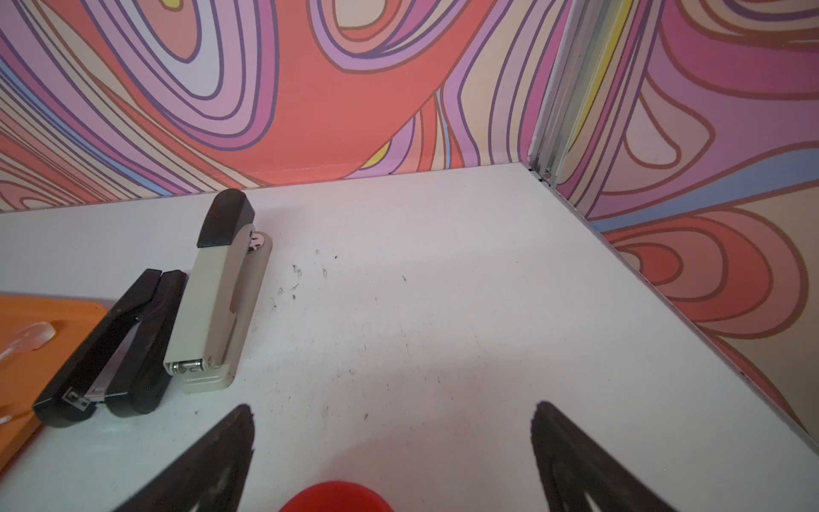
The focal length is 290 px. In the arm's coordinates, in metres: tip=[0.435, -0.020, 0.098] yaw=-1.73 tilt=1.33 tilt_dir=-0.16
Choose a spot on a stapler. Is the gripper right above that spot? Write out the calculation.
Stapler: pixel (206, 344)
Where the gripper would land: (396, 493)
Error right in the image ≈ -0.119 m
Error up in the image ≈ 0.062 m
Image right, in the arm's axes = (cos(yaw), sin(yaw)) = (cos(-1.73), sin(-1.73)) = (-0.159, -0.987)
Image up, in the arm's axes = (-sin(yaw), cos(yaw)) = (0.987, -0.159)
Move = error right × image right + error up × image up = -0.119 × (-0.159, -0.987) + 0.062 × (0.987, -0.159) = (0.080, 0.108) m
Target = tip + move = (0.435, -0.020) + (0.080, 0.108) = (0.515, 0.088) m
Distance to move = √(0.080² + 0.108²) = 0.134 m
Lined up (within 0.02 m)? 0.134 ≥ 0.02, so no
